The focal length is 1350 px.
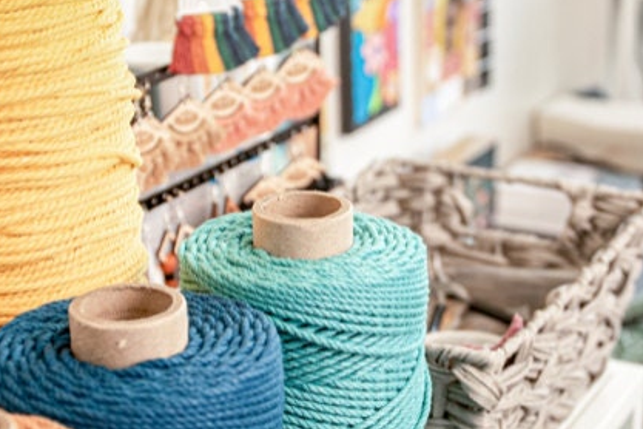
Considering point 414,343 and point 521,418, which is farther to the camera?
point 521,418

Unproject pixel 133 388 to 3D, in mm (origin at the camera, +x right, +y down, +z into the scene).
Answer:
(-83, 77, 595)

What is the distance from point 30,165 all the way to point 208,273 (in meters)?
0.11

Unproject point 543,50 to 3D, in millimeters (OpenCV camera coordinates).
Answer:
(359, -266, 2172)

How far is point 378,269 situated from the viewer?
2.37ft

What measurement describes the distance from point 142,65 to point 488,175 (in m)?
0.34

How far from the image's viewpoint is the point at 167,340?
1.99 feet

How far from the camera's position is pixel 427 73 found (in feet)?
5.63

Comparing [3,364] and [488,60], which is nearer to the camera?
[3,364]

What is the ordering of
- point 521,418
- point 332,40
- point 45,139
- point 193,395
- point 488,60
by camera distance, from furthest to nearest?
point 488,60
point 332,40
point 521,418
point 45,139
point 193,395

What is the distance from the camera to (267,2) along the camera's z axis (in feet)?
3.75

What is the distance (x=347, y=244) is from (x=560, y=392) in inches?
14.4

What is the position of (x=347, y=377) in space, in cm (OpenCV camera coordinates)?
(1, 9, 72)

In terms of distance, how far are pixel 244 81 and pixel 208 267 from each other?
0.45 metres

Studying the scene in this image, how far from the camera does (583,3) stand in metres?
2.30

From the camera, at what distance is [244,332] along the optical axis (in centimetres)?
64

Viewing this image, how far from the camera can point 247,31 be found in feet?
3.69

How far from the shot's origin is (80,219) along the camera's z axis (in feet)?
2.43

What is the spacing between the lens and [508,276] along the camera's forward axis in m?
1.24

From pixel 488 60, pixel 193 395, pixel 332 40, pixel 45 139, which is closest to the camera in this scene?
pixel 193 395

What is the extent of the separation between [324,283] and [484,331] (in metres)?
0.55

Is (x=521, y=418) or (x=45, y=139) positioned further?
(x=521, y=418)

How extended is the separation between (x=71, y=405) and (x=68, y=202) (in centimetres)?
17
